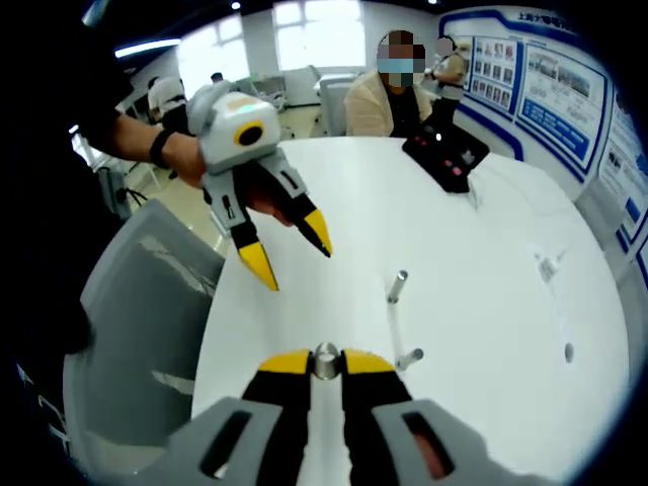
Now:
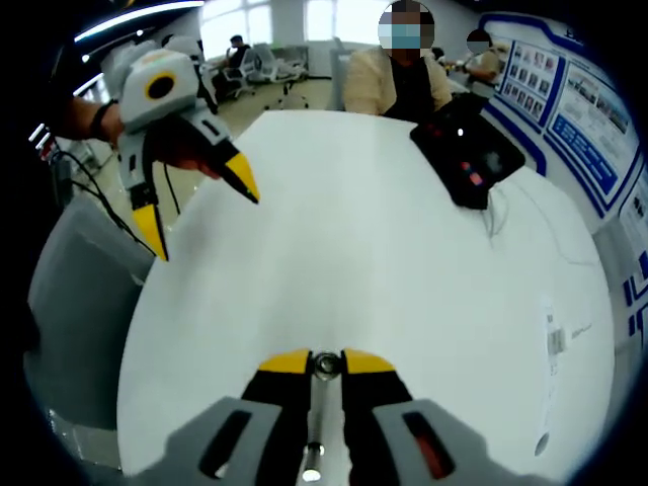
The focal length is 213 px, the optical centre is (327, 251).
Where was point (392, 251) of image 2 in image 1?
[411, 226]
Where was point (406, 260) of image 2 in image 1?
[421, 230]
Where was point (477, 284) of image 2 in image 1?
[473, 238]
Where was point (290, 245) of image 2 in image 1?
[342, 231]
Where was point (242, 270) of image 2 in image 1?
[312, 252]
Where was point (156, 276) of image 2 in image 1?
[230, 271]
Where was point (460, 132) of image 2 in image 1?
[438, 136]
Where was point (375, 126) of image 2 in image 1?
[373, 145]
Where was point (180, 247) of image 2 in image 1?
hidden
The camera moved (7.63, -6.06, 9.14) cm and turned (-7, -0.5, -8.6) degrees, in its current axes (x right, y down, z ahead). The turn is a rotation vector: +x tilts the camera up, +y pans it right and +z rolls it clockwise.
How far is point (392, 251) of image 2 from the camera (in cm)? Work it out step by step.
In image 1: (411, 226)
Lens distortion: small
Corrected for the turn = (411, 226) rotated by (7, 0.5, 8.6) degrees = (420, 212)
Disparity in y = 212 − 251 = -39 px
Pixels from centre = 212 − 251 = -39 px
Depth = (focal length × move down − pixels from centre × move ahead) / disparity = (213 × (-6.06) − (-39) × 9.14) / (-39) = (-1290.78 − (-356.46)) / (-39) = -934.32 / (-39) = 24.0 cm
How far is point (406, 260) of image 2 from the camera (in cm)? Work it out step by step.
In image 1: (421, 230)
Lens distortion: too large to triangulate
Depth by eye ≈ 23.0 cm
